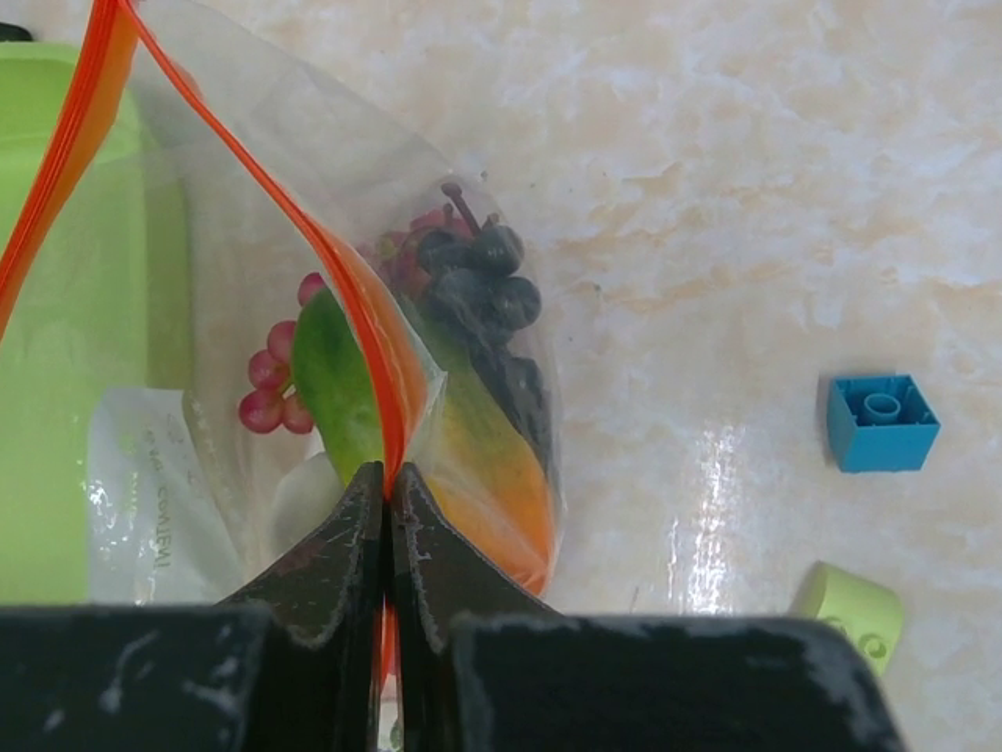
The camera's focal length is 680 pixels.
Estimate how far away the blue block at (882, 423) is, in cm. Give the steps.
Physical span ≈ 4.2 cm
Edge pixels: (881, 377), (885, 471)
Span in pixels = √((885 - 881)² + (471 - 377)²) = 94 px
Depth = focal length · physical span / span in pixels = 680 · 4.2 / 94 = 30.4 cm
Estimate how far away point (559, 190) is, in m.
0.346
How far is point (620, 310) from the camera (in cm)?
33.5
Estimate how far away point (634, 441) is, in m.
0.330
